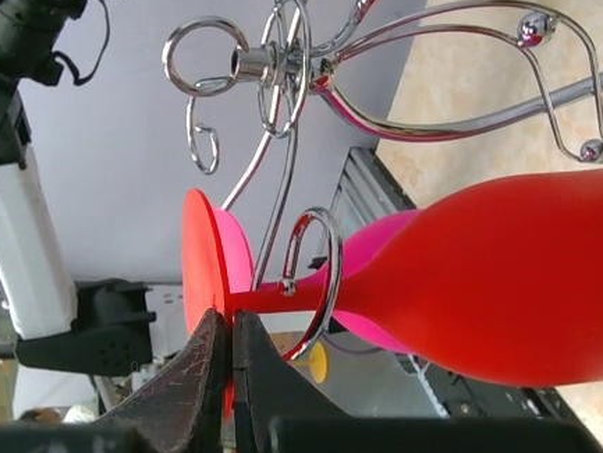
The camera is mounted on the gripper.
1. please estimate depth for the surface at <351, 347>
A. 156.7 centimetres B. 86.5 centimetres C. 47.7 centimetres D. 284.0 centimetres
B. 86.5 centimetres
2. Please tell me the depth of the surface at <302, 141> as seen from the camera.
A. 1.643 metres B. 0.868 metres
B. 0.868 metres
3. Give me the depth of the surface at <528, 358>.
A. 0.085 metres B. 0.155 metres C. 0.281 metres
B. 0.155 metres
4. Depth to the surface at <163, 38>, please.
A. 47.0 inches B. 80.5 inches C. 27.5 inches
C. 27.5 inches
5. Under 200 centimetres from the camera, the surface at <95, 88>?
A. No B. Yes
B. Yes
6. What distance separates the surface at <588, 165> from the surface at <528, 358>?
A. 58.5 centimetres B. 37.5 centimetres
B. 37.5 centimetres
